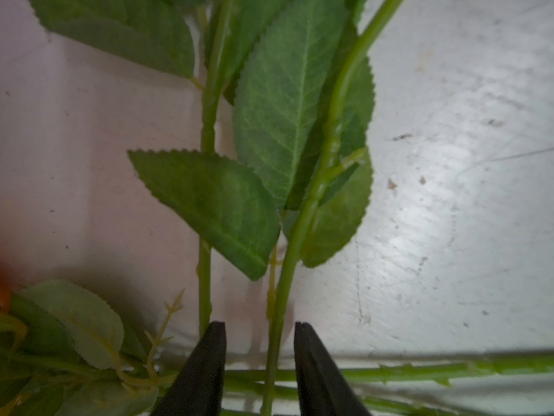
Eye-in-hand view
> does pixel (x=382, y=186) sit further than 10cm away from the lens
No.
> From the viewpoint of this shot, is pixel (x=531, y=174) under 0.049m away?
No.
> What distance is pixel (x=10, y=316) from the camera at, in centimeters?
11.1cm.
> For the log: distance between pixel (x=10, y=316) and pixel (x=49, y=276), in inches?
0.9in.
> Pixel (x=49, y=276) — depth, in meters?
0.121m.
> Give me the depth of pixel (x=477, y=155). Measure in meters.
0.079m.
